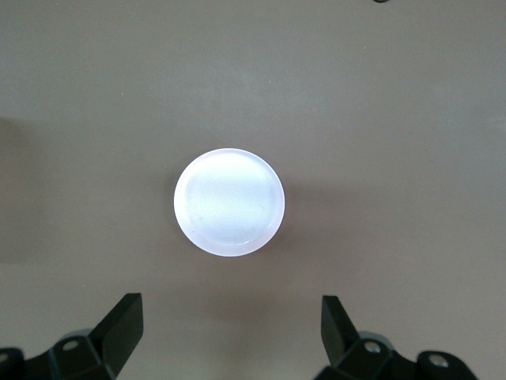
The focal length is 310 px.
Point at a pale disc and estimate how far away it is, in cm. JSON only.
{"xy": [230, 202], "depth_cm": 52.6}
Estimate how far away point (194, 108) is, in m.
0.50
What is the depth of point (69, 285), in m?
0.56
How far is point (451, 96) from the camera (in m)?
0.50
